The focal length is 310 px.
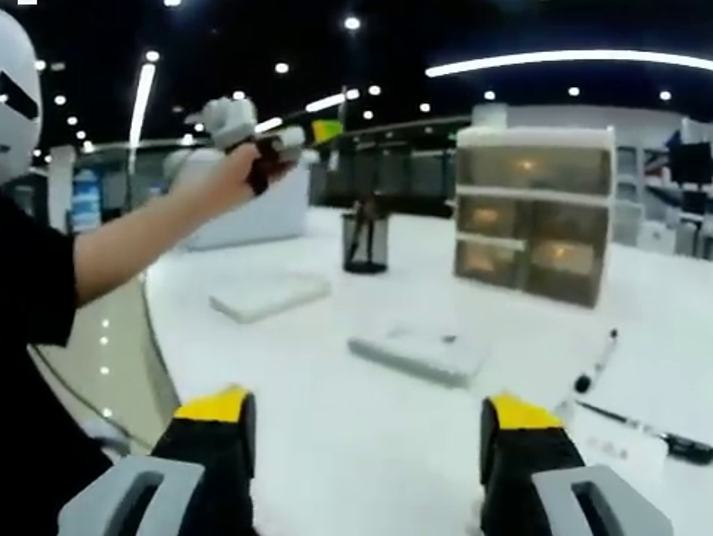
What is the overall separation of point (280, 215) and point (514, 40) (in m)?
3.704

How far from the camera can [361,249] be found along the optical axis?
1.688 ft

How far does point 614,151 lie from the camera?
0.881 ft

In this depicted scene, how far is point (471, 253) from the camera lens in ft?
1.438

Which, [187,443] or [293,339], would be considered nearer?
[187,443]

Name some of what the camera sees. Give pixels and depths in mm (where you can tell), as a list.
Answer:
- black mesh pen holder (364,242)
- white box (252,221): 792 mm
- white marker (596,362): 217 mm

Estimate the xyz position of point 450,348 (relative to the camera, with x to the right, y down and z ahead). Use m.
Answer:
(0.080, 0.070, 0.254)

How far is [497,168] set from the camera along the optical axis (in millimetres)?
379

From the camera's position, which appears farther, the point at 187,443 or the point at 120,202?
the point at 120,202

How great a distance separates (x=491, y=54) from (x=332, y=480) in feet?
14.576

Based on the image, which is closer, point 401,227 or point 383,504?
point 383,504

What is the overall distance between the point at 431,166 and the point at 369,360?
538.5 cm

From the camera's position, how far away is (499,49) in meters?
2.928

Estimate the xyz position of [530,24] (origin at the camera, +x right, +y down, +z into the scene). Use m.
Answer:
(1.833, -2.595, 2.206)

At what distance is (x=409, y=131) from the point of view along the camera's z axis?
16.962 ft

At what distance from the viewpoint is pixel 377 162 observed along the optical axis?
5.552 meters

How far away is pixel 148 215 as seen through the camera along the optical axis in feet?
1.123

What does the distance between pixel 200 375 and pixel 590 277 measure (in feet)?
1.418
